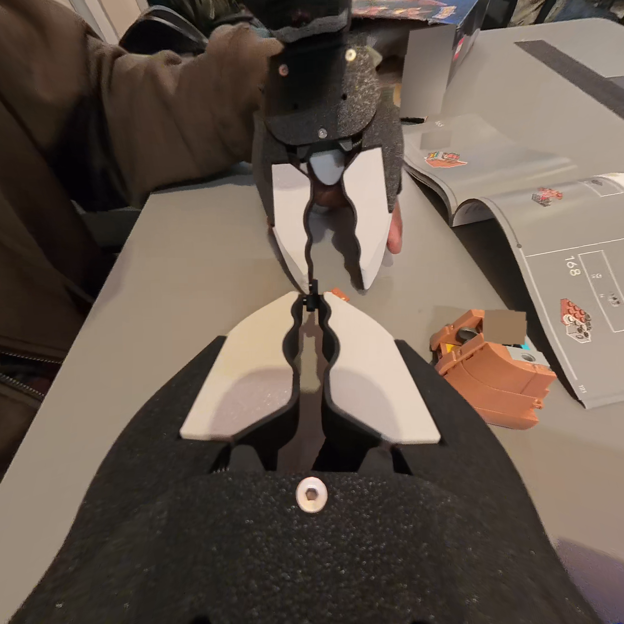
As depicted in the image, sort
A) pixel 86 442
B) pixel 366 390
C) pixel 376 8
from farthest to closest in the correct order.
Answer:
pixel 376 8 → pixel 86 442 → pixel 366 390

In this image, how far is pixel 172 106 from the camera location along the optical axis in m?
0.252

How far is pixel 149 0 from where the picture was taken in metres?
2.686

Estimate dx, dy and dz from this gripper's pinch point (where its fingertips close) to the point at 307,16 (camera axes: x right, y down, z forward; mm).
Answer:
(-2, -120, -31)

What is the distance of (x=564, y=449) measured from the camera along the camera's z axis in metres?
0.145

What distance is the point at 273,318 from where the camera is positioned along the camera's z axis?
0.346 ft

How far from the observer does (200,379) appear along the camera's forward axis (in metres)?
0.078

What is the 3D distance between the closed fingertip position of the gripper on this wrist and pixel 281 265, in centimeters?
10.0

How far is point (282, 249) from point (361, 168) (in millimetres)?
76

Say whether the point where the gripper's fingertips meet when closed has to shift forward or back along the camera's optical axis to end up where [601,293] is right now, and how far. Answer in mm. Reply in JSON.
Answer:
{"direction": "forward", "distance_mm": 29}

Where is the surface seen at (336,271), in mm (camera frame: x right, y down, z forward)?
(22, -35, 227)

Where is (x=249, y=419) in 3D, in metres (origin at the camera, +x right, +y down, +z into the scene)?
(-0.016, 0.028, 0.067)

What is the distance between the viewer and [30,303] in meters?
0.211

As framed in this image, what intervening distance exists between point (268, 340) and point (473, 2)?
1.847ft

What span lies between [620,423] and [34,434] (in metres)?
0.361

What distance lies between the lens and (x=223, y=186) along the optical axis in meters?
0.310

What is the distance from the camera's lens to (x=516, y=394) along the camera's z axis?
0.131 meters

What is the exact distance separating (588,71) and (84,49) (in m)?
0.650

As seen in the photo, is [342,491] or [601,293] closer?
[342,491]

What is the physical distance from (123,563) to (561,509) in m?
0.189

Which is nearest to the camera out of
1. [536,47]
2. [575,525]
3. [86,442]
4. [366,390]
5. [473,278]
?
[366,390]

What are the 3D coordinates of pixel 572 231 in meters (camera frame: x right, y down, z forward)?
(0.183, -0.057, 0.184)

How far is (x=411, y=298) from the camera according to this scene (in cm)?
20.5

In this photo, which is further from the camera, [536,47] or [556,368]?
[536,47]

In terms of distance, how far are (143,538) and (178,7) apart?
83.03 inches

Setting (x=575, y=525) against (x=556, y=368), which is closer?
(x=575, y=525)

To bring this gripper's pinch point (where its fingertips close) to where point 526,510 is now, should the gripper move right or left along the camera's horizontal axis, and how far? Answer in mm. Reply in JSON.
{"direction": "right", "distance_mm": 43}
